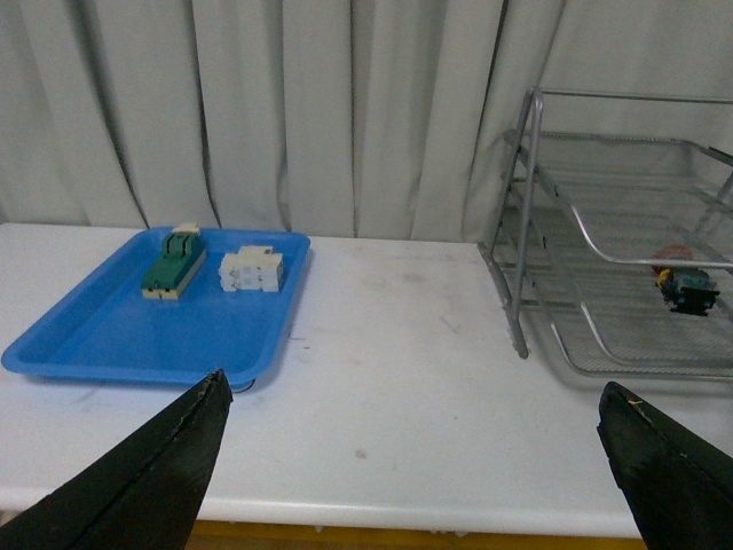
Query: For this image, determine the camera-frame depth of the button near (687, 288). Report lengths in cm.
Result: Somewhere near 49.4 cm.
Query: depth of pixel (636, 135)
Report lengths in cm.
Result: 63.1 cm, roughly.
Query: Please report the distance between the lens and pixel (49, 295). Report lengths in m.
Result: I'd say 0.598 m.
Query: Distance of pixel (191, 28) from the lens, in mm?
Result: About 591 mm from the camera.
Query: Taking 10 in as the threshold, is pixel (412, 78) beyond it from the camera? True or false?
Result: True
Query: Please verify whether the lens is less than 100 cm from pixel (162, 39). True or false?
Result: True
